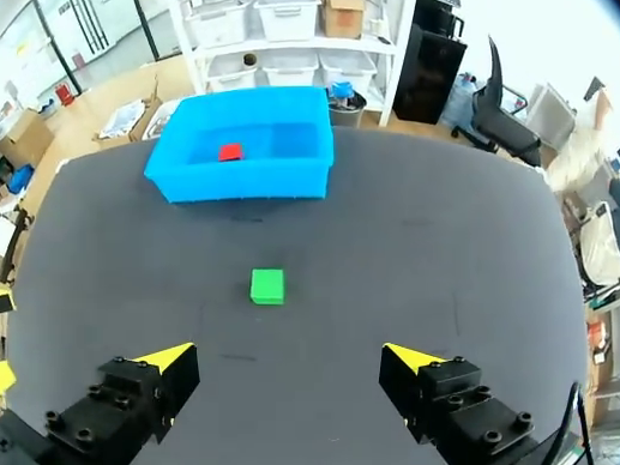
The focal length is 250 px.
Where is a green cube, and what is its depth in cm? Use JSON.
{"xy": [268, 285], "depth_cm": 24.1}
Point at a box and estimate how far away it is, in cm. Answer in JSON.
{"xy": [242, 182], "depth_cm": 28.1}
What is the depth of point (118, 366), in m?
0.059
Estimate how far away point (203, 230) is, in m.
0.298
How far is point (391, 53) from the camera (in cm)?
90.2
